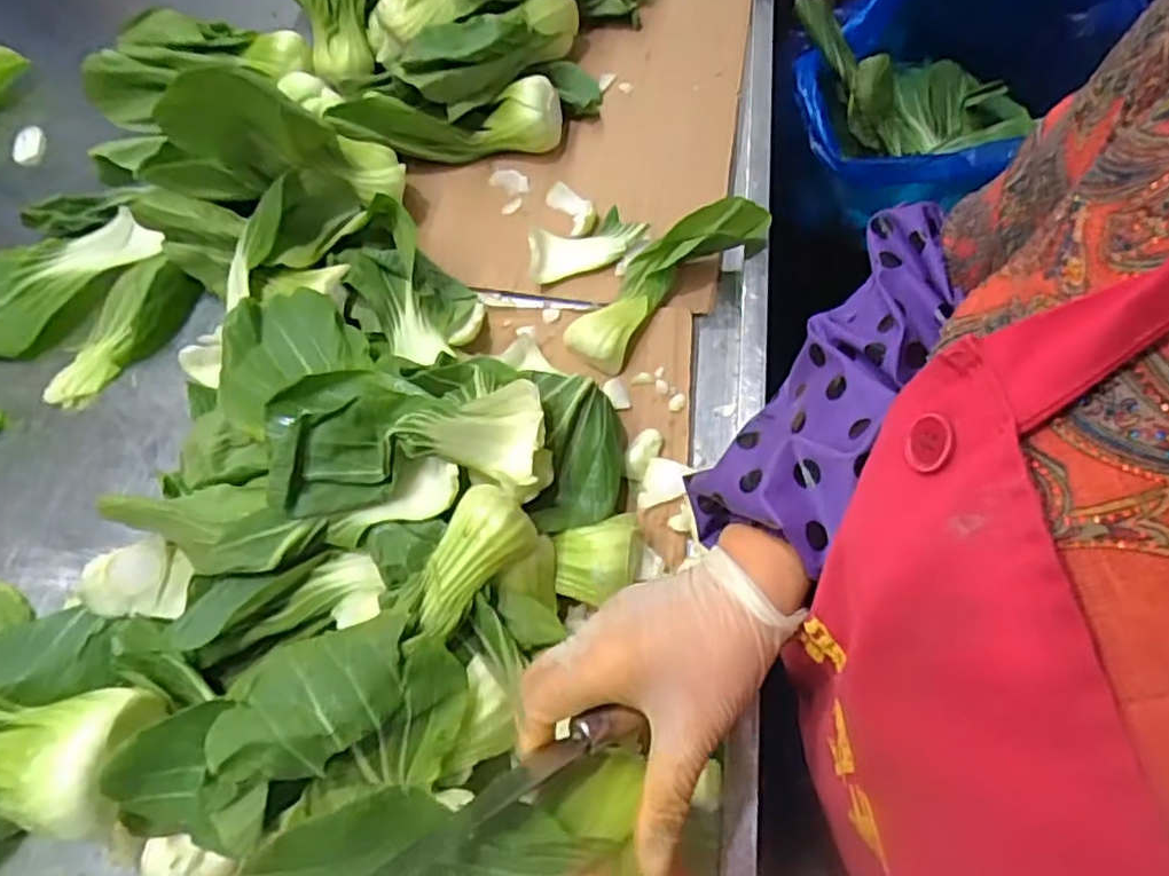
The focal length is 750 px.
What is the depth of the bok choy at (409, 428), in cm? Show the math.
Edges: (270, 448), (545, 429)
True size ≈ 16.7 cm
Apparent size = √((545 - 270)² + (448 - 429)²) = 276 px
Distance from the camera = focal length · true size / apparent size = 750 · 16.7 / 276 = 45.4 cm
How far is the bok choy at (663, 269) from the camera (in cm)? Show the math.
Edges: (580, 355), (753, 201)
True size ≈ 17.2 cm
Apparent size = √((753 - 580)² + (355 - 201)²) = 232 px
Distance from the camera = focal length · true size / apparent size = 750 · 17.2 / 232 = 55.6 cm
